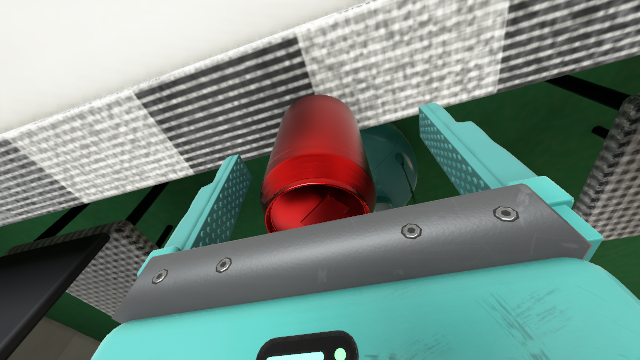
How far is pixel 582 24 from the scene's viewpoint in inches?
6.19

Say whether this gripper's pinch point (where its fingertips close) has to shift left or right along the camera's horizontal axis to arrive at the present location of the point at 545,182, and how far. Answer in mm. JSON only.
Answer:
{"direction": "right", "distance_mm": 62}

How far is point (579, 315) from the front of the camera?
0.037 metres

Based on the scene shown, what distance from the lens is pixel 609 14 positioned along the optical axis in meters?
0.154

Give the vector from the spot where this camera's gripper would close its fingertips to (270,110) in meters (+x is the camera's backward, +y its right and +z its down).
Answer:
(-0.042, -0.044, -0.034)

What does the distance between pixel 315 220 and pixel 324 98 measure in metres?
0.098

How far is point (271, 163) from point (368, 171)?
53 millimetres

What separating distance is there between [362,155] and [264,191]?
5.8cm

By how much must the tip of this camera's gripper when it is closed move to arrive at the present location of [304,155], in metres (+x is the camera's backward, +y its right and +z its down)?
(0.033, -0.012, 0.010)

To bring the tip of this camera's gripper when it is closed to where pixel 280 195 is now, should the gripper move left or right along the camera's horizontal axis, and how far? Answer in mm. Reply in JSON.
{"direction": "left", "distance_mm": 23}

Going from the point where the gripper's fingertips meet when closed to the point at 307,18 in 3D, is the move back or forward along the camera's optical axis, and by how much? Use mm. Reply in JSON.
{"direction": "forward", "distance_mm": 20}

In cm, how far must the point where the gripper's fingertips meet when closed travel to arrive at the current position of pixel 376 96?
6.7

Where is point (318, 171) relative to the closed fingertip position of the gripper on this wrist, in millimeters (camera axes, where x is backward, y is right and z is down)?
(38, -5, 18)

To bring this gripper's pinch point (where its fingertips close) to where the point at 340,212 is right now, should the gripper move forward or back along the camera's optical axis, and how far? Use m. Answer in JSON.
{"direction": "back", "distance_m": 0.029}

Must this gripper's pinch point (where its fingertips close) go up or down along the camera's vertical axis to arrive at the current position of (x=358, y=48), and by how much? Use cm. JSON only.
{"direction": "up", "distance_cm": 6.9}

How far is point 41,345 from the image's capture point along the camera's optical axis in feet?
6.854

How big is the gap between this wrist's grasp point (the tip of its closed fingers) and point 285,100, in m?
0.063

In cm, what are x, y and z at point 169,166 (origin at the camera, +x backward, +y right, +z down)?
(-22.7, -14.1, -1.3)

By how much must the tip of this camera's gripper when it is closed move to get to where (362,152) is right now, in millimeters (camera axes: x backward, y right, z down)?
(9, 21, 5)

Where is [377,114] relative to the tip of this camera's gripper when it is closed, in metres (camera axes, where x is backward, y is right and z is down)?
(-0.044, 0.042, -0.031)
